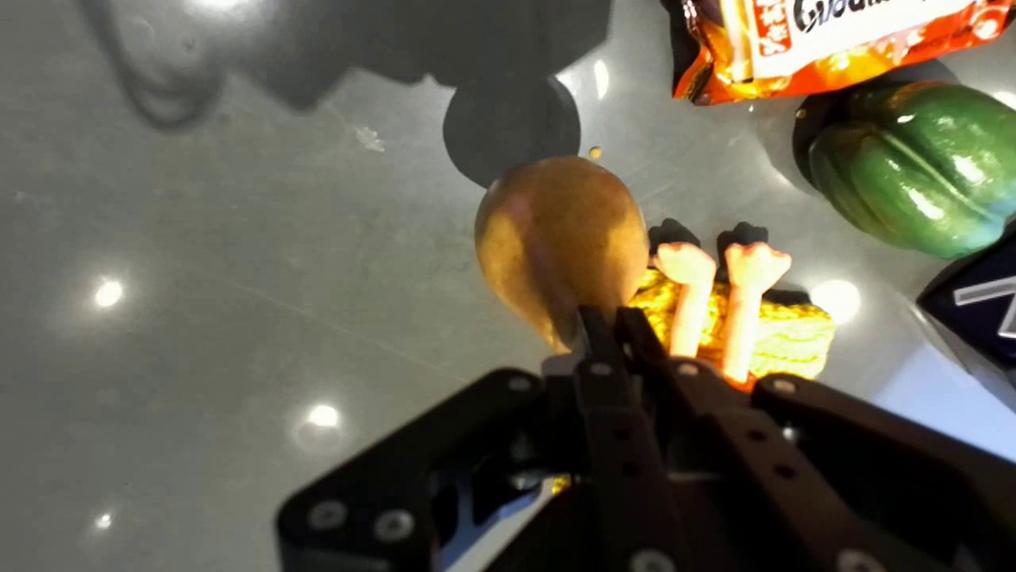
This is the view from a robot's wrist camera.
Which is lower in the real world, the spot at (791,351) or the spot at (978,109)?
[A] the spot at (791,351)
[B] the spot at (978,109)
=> [A]
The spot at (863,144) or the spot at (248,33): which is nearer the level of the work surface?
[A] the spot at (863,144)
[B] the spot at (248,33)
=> [B]
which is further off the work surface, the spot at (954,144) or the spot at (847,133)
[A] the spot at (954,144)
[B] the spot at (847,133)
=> [A]
